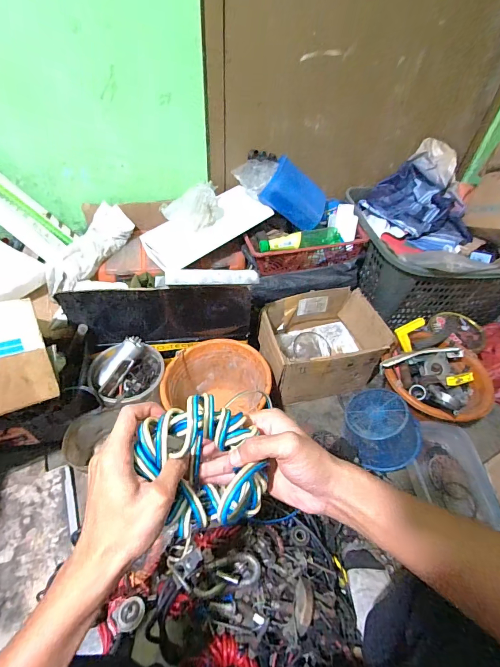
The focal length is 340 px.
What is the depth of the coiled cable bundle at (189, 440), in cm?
30.5
